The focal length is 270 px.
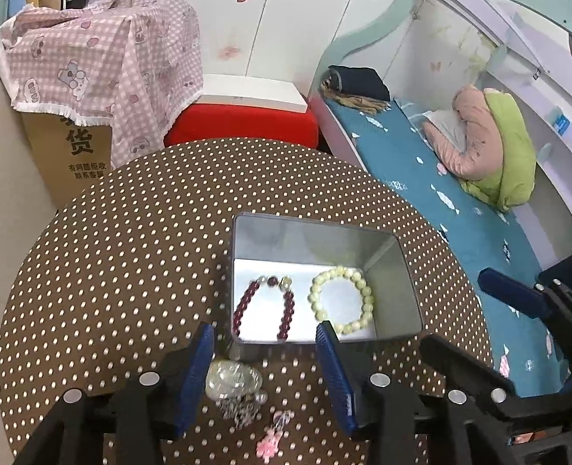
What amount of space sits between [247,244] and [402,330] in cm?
15.0

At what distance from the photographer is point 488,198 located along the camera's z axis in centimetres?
115.4

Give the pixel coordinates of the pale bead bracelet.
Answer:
[366, 297]

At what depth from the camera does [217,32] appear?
3.476ft

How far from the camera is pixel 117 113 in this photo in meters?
0.558

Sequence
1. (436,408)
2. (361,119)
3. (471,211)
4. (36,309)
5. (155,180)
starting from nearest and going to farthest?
(436,408) < (36,309) < (155,180) < (471,211) < (361,119)

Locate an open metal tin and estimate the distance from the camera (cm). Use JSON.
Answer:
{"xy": [407, 293], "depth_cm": 20.4}

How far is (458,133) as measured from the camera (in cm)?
117.1

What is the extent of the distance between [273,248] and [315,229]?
0.138ft

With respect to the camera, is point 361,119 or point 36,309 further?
point 361,119

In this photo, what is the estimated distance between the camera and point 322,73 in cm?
132.2

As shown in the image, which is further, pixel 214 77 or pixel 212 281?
pixel 214 77

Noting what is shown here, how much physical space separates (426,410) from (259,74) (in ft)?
5.180

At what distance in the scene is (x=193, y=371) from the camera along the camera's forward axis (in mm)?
79

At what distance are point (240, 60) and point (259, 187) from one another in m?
1.276

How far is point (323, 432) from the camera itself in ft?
0.568

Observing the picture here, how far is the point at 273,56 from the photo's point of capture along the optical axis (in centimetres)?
124.5

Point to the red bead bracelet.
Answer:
(244, 302)

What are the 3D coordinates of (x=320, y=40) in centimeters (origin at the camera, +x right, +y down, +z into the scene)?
(20.4, -105.0, 119.6)

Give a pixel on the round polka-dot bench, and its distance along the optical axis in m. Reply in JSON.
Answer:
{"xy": [125, 273], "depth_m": 0.210}

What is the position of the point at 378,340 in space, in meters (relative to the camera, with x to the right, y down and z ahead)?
(0.064, 0.071, 0.165)
